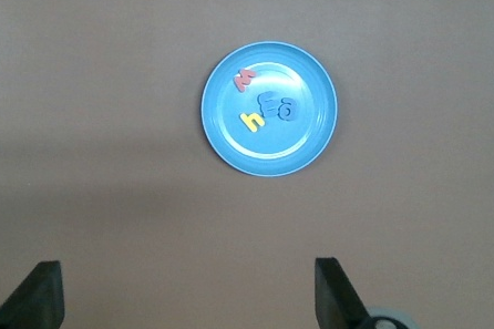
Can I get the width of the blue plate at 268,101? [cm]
~19.6 cm
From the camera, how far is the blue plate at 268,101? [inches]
~25.3 in
